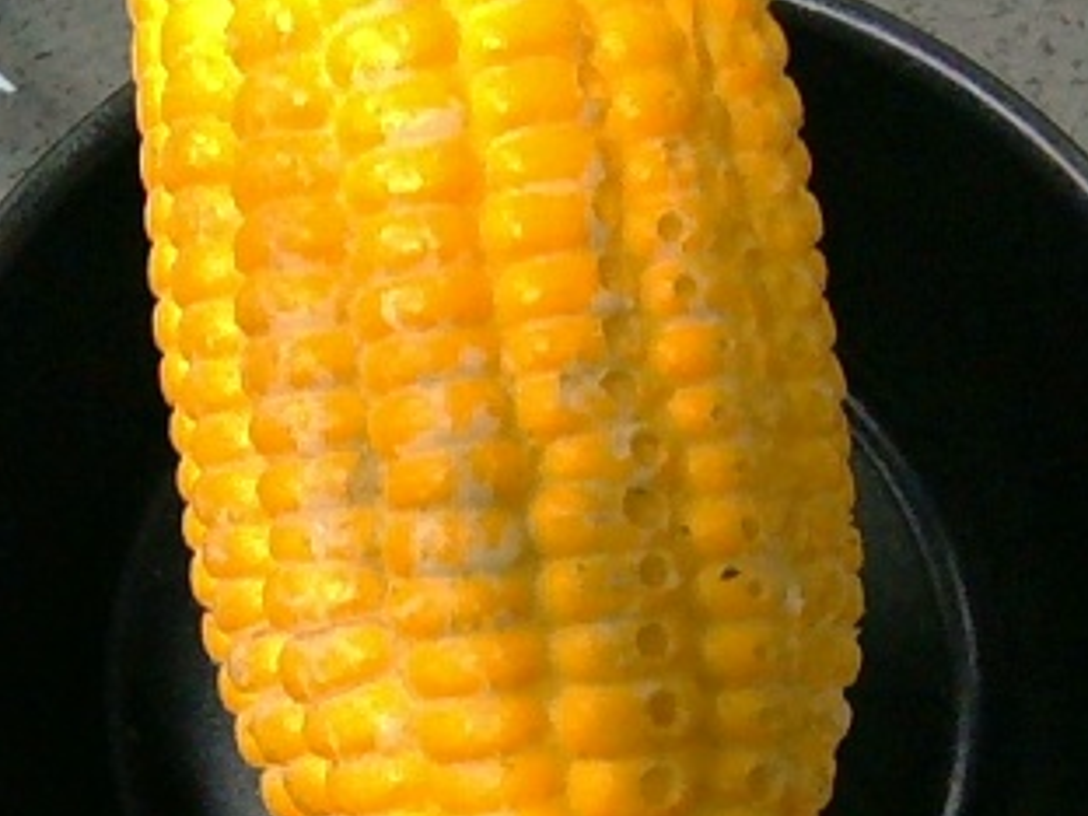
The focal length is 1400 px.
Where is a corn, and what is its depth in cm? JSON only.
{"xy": [498, 348], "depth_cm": 8.3}
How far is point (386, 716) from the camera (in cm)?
8.6
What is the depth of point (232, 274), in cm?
9.0
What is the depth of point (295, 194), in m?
0.086
